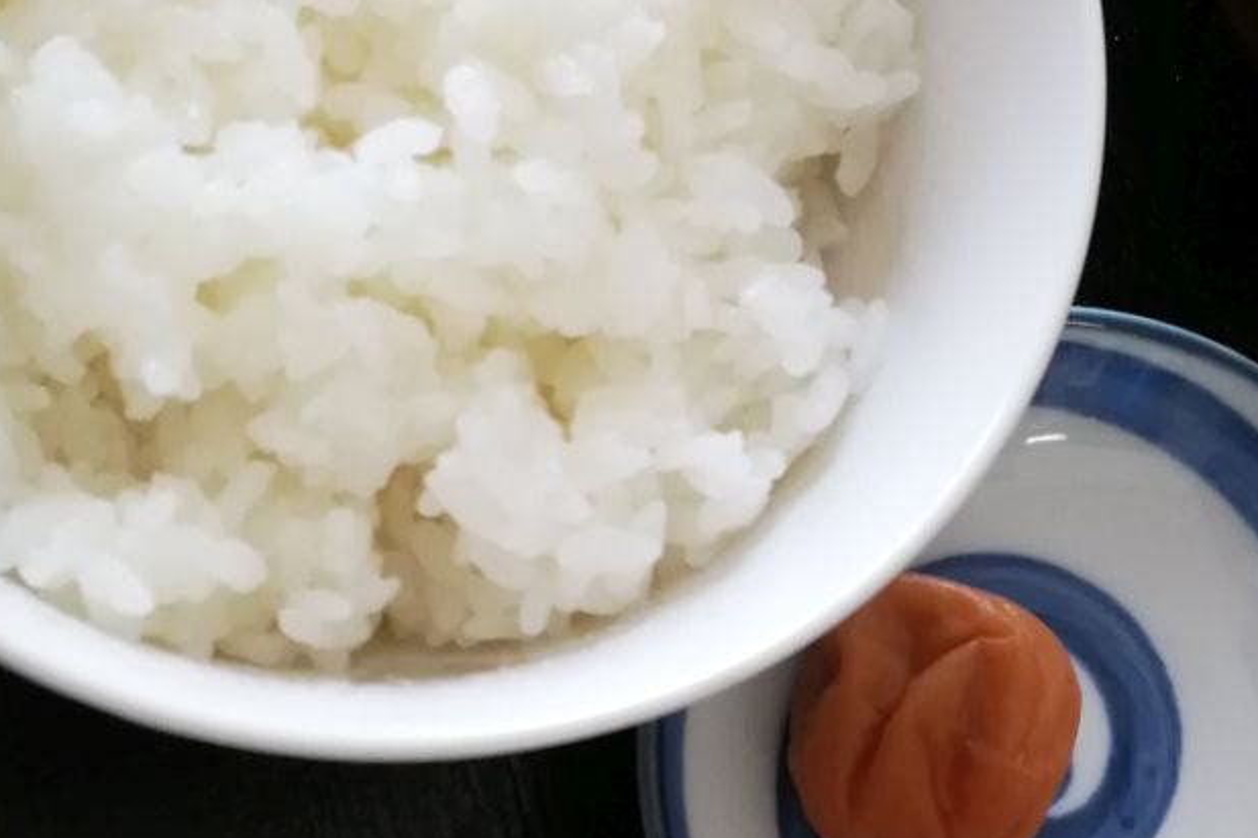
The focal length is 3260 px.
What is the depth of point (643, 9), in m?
0.287
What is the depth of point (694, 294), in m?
0.291
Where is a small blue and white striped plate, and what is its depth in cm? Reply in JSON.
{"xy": [1159, 836], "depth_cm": 36.6}
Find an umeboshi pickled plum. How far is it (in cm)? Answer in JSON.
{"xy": [932, 726], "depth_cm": 33.6}
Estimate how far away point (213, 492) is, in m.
0.278
